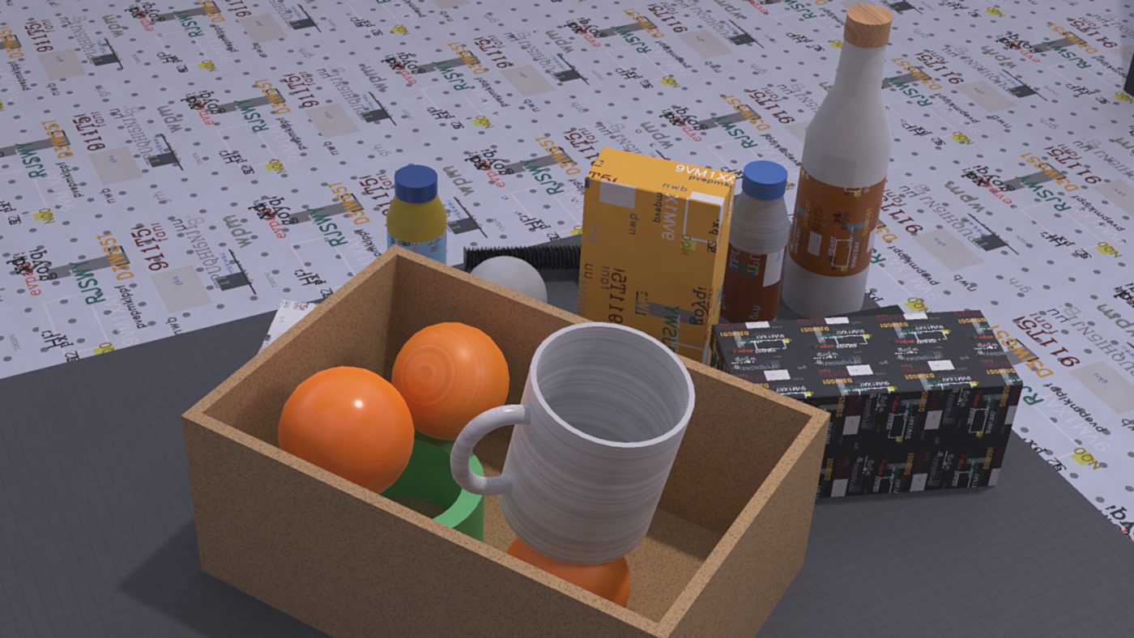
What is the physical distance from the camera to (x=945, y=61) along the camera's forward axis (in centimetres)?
292.2

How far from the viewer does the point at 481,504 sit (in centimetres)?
95.6

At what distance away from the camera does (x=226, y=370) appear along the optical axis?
1115 mm

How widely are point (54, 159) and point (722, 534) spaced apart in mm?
1814

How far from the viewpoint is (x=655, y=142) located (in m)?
2.651

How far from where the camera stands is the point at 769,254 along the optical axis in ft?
3.669

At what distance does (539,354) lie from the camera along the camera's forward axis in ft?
2.774

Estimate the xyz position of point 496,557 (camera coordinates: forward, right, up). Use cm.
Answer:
(81.7, -3.5, -11.9)

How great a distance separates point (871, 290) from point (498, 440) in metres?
1.375

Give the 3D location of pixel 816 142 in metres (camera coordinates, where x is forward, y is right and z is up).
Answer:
(1.116, 0.170, 0.121)

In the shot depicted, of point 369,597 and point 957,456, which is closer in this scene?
point 369,597

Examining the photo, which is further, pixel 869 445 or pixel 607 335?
pixel 869 445

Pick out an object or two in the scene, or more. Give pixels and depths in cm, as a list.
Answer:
- box (655, 248): 102.9 cm

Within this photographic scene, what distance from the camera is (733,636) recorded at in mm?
896

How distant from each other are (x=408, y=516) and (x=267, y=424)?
15.9 centimetres

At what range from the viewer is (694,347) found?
3.492 feet

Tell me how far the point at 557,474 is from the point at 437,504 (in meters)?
0.197

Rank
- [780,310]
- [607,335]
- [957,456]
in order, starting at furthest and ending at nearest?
[780,310] > [957,456] > [607,335]
